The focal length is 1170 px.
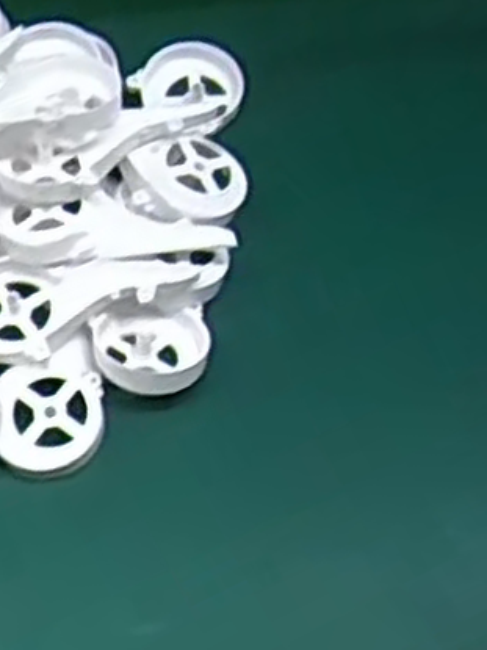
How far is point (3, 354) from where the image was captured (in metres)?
0.44

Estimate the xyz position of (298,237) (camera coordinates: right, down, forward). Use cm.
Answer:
(8.5, -13.9, 186.2)

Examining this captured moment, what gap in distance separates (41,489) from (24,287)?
8.4cm

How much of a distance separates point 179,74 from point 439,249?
3.185 ft

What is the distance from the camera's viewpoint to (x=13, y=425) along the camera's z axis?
0.43 metres

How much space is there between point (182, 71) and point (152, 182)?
8.6cm

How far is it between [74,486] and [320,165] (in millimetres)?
1359

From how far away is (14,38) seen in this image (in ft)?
1.65

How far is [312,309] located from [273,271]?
12.3 cm

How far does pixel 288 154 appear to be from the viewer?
1.82 metres

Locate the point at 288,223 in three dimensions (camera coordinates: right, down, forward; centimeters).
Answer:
(7.1, -16.3, 188.3)

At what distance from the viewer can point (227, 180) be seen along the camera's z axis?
0.49 meters

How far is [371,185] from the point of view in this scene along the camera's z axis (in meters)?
1.73

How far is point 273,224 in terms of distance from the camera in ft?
6.11

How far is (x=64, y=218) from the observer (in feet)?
1.51

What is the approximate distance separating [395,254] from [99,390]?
1221 mm

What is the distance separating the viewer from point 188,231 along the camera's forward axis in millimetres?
469

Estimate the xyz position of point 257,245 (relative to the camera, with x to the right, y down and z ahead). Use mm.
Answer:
(22, -128, 1883)
